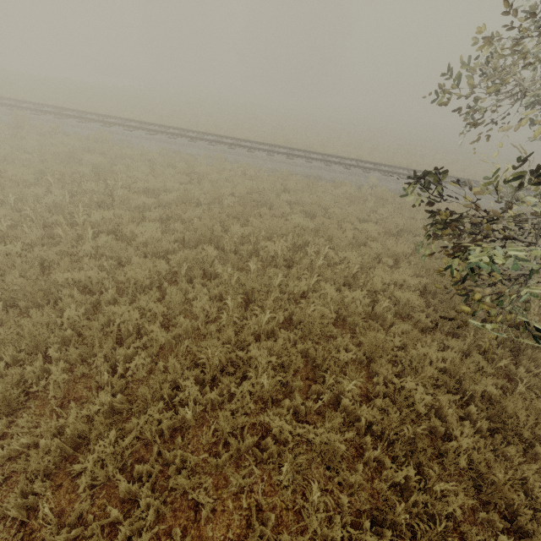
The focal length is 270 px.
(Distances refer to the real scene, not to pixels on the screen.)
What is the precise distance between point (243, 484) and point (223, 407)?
3.61 feet

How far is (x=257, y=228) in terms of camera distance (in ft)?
26.2

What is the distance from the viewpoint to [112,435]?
3258 millimetres

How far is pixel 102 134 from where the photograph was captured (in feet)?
42.8

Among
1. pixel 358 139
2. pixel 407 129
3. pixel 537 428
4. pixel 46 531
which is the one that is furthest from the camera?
pixel 407 129

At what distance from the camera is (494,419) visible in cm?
456

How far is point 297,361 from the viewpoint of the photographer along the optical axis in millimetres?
4586

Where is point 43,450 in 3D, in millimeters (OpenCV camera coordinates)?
(-2768, 2201, 3299)

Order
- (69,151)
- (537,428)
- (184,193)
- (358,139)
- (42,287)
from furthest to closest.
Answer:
(358,139)
(69,151)
(184,193)
(42,287)
(537,428)

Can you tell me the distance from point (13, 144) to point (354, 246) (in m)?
14.1

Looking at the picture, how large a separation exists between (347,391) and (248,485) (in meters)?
1.97

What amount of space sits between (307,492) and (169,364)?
2519mm

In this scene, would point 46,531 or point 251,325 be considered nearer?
point 46,531

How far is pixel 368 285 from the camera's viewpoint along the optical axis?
257 inches

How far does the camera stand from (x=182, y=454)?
3.55 m

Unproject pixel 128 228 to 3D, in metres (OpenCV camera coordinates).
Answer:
(-3.72, -1.10, 7.10)

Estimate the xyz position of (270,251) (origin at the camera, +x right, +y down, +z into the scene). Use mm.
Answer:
(-12, -533, 7582)

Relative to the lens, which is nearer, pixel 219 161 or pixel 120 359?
pixel 120 359

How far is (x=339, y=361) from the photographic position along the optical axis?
5.18m

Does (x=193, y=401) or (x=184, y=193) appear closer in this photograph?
(x=193, y=401)
